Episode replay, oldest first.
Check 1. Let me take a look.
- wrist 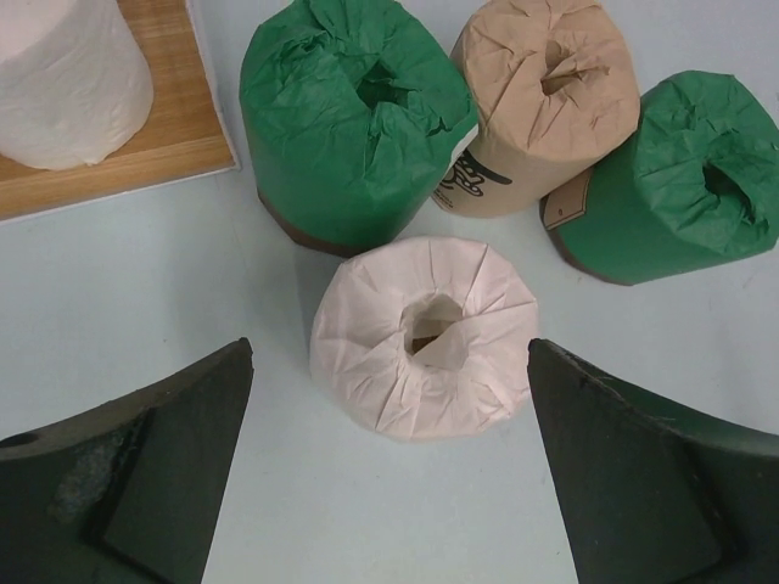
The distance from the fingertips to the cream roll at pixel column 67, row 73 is 21 cm.
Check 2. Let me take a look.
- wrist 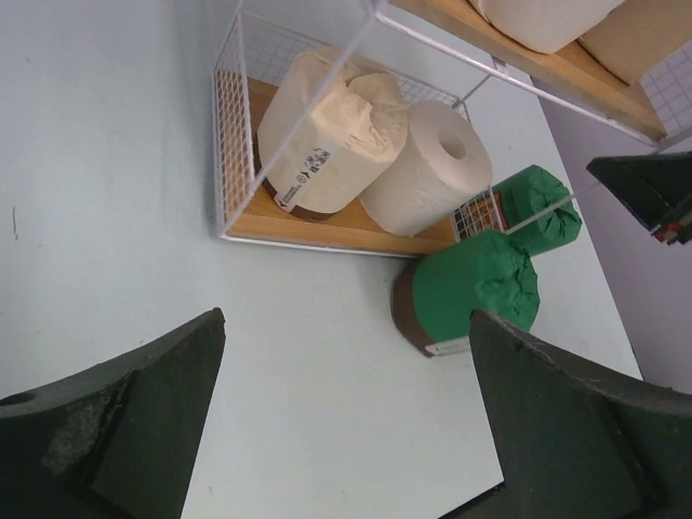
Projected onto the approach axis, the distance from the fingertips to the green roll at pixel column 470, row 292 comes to 14 cm.
